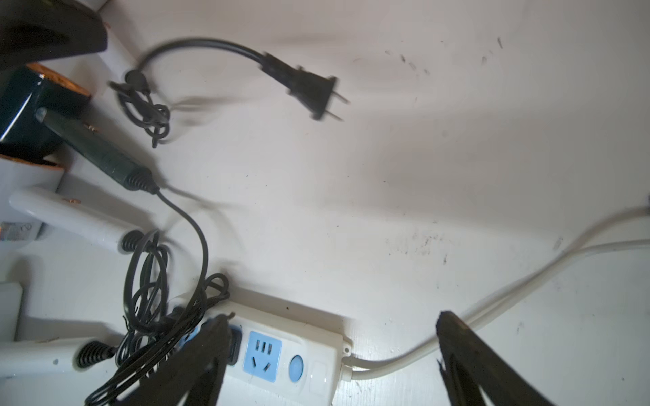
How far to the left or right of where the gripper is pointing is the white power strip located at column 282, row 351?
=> 4.4 centimeters left
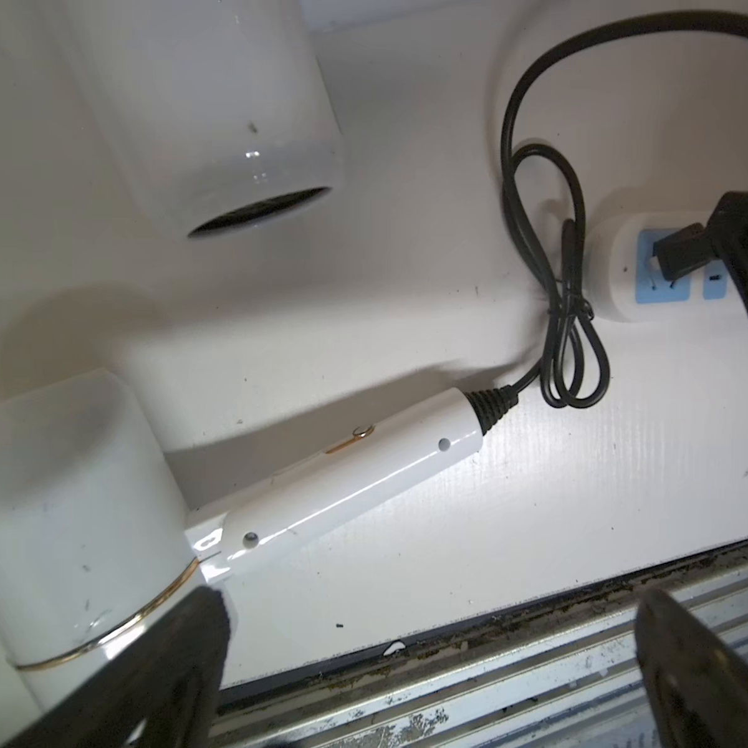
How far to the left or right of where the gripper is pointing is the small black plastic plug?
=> 12.1 centimeters right
